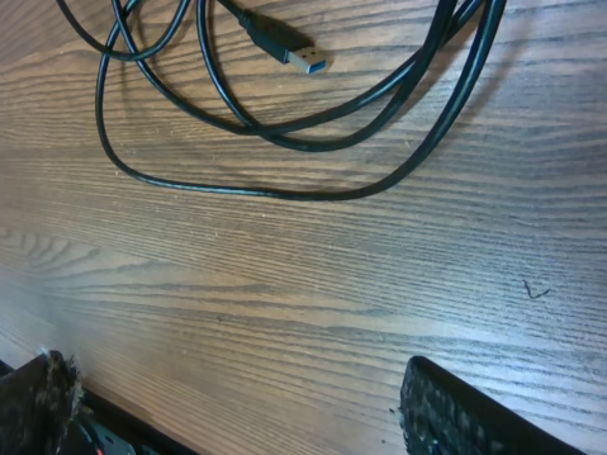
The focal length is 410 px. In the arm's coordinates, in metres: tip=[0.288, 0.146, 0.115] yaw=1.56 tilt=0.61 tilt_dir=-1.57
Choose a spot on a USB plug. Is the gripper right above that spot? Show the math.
USB plug: at (276, 37)
Spot straight below the gripper: (403, 205)
Error right in the image ≈ -0.067 m
Error up in the image ≈ 0.071 m
Image right, in the arm's axes = (cos(yaw), sin(yaw)) = (cos(1.56), sin(1.56)) = (0.011, 1.000)
Image up, in the arm's axes = (-sin(yaw), cos(yaw)) = (-1.000, 0.011)
Move = error right · image right + error up · image up = -0.067 · (0.011, 1.000) + 0.071 · (-1.000, 0.011) = (-0.072, -0.066) m
Target = tip + move = (0.288, 0.146) + (-0.072, -0.066) = (0.216, 0.080) m
Length of the move = √((-0.072)² + (-0.066)²) = 0.098 m
Lined up (within 0.02 m)? 0.098 ≥ 0.02, so no
